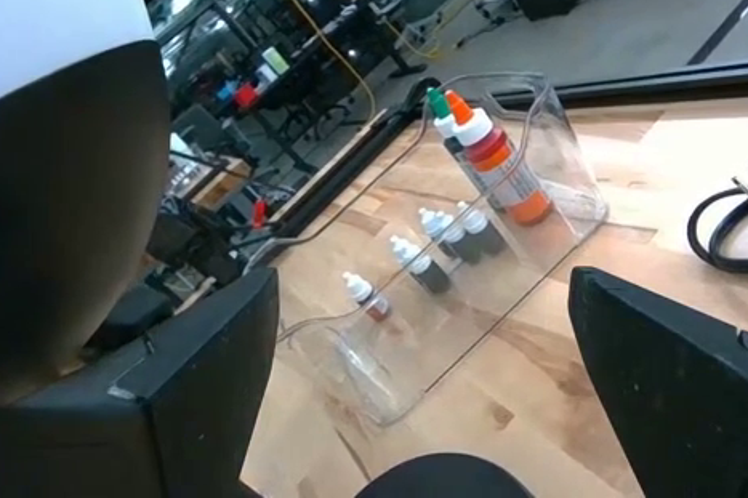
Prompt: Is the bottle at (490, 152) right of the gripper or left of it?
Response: Right.

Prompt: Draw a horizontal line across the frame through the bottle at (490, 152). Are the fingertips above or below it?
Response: Below.

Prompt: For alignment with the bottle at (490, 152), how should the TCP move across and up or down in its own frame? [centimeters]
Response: 6.4 cm to the right, 4.1 cm down.

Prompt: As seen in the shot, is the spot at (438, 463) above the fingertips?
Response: No.

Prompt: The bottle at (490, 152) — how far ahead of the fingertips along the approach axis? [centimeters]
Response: Approximately 27.4 cm.

